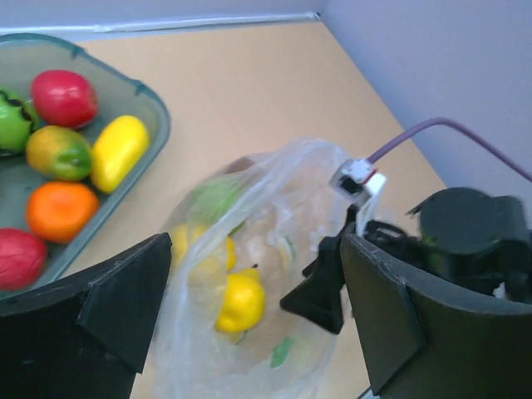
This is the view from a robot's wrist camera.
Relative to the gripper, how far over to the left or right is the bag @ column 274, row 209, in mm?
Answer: 17 millimetres right
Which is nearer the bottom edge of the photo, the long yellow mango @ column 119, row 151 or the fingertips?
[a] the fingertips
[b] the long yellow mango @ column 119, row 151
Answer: a
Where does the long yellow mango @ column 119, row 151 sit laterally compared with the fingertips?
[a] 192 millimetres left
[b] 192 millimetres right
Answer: a
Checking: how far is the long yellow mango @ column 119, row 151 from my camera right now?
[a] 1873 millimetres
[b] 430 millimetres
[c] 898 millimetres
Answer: b
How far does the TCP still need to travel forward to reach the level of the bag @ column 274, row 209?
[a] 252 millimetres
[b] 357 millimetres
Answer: a
